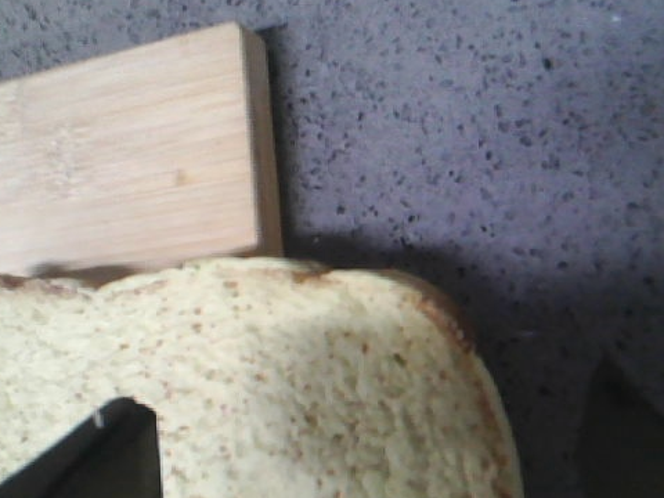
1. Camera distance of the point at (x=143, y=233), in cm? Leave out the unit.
20.0
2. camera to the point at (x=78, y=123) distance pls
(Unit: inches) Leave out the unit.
8.3
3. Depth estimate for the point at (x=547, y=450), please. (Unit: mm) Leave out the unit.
171
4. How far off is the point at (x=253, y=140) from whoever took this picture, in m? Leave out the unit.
0.191
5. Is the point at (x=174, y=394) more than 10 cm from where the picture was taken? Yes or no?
yes
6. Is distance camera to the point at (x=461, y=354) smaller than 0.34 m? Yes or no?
yes
